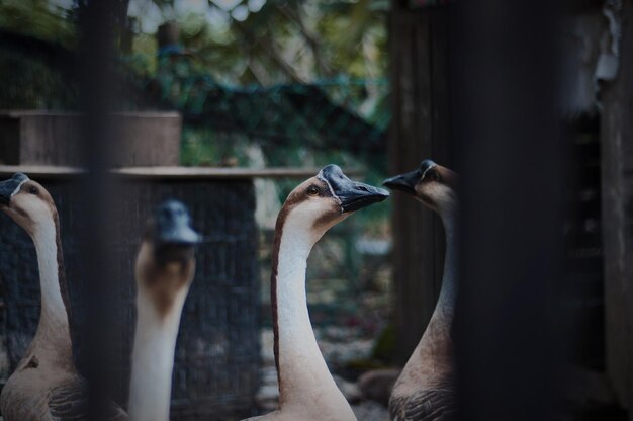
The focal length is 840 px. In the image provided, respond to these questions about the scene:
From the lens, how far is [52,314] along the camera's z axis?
2346 millimetres

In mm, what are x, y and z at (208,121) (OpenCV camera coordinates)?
(-823, -677, 6430)

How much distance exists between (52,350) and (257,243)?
7.56 ft

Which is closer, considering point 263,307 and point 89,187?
point 89,187

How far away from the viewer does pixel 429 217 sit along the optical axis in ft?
14.9

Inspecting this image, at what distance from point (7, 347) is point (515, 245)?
284 centimetres

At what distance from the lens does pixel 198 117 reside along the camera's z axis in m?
6.33

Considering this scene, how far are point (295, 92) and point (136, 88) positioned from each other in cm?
238

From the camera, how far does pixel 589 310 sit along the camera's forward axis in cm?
456

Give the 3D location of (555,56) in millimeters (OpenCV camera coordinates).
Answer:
(229, -148, 805)

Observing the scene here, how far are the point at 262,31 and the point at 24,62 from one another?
463 centimetres

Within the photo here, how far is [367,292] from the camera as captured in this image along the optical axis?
9039 mm

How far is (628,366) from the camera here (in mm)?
4148

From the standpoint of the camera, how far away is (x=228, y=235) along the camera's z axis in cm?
445

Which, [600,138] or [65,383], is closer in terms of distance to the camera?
[65,383]

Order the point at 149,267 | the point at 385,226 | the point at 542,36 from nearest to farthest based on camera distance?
the point at 542,36 < the point at 149,267 < the point at 385,226

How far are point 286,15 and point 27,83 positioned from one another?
465cm

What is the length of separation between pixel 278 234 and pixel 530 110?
58.5 inches

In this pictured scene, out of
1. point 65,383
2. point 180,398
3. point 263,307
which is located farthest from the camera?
point 263,307

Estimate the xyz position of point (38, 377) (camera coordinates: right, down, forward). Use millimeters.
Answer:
(-758, 457, 2295)

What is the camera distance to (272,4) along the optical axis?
8109 mm

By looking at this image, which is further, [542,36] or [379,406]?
[379,406]

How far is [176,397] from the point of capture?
4.19 meters
